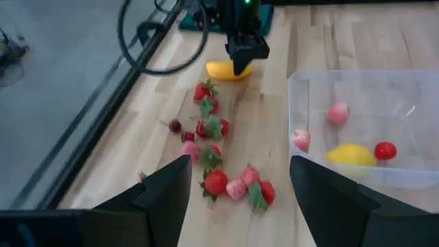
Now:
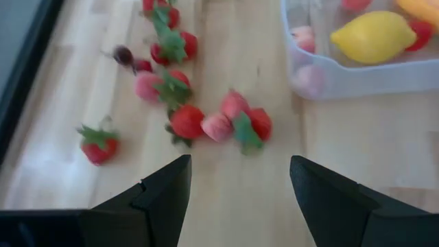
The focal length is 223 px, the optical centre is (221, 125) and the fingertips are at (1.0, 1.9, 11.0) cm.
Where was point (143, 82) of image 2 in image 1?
[189, 149]
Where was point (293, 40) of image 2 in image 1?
[294, 138]
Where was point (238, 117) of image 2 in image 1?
[252, 185]
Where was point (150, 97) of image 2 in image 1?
[193, 161]
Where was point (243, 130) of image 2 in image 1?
[255, 195]
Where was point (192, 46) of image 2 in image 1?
[225, 129]
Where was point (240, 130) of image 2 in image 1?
[253, 194]
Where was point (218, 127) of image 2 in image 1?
[237, 189]
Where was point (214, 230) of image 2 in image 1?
out of view
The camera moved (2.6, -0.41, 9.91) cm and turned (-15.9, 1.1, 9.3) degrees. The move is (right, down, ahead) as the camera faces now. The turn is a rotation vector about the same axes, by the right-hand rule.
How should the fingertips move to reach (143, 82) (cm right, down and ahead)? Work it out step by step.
Match in image 1: (189, 149)
Lens distortion: small
Without the rotation = (189, 149) rotated by (15.9, -1.1, -9.3) degrees = (184, 92)
Shift in x = 184 − 143 = 41 px
Pixels from centre = 184 − 221 = -37 px
Depth = (focal length × move right − pixels from centre × move ahead) ÷ shift = (223 × 2.6 − (-37) × 9.91) ÷ 41 = (579.8 − (-366.67)) ÷ 41 = 946.47 ÷ 41 = 23.1 cm
Right of the camera = (x − centre x) × depth ÷ focal length = (143 − 221) × 23.1 ÷ 223 = -8.1 cm
Down from the camera = (y − centre y) × depth ÷ focal length = (82 − 125) × 23.1 ÷ 223 = -4.5 cm
Offset = (right, down, depth) − fingertips = (-8.1, -4.5, 23.1) − (1.0, 1.9, 11.0) = (-9.1, -6.4, 12.1) cm
If I closed now, would that point be between the fingertips? no
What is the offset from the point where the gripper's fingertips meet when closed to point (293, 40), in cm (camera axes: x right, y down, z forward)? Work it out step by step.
Match in image 1: (294, 138)
Lens distortion: small, but the shift is too small to rely on once the turn is undone
Estimated depth ≈ 20.9 cm
Right of the camera = (x − centre x) × depth ÷ focal length = (293 − 221) × 20.9 ÷ 223 = 6.7 cm
Down from the camera = (y − centre y) × depth ÷ focal length = (40 − 125) × 20.9 ÷ 223 = -8.0 cm
Offset = (right, down, depth) − fingertips = (6.7, -8.0, 20.9) − (1.0, 1.9, 11.0) = (5.7, -9.9, 9.9) cm
If I closed now, would that point be between the fingertips? no
